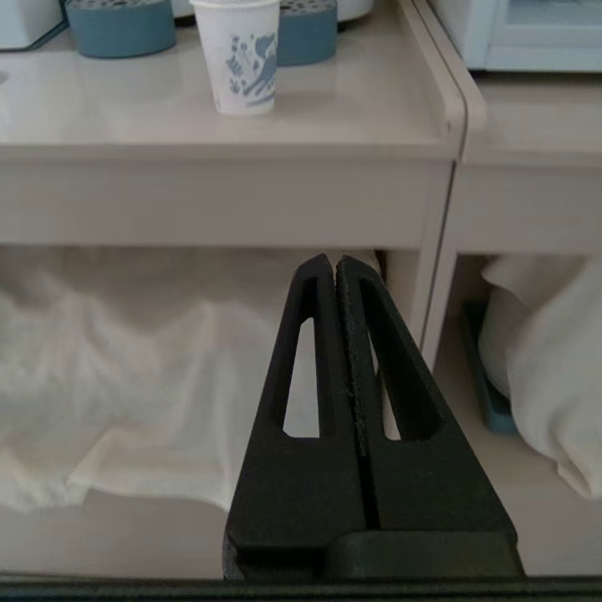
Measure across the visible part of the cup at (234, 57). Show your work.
True size ~ 5.8 cm
Endpoints: (205, 57), (276, 57)
Size in pixels = 276 - 205 = 71 px
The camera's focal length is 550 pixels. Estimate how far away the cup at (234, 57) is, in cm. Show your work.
Distance from the camera = focal length * true size / size in pixels = 550 * 5.8 / 71 = 44.9 cm
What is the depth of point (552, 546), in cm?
83.4
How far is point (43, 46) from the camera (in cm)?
65.3
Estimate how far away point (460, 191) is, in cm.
45.3
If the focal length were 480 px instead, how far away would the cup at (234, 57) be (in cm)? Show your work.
Distance from the camera = focal length * true size / size in pixels = 480 * 5.8 / 71 = 39.2 cm
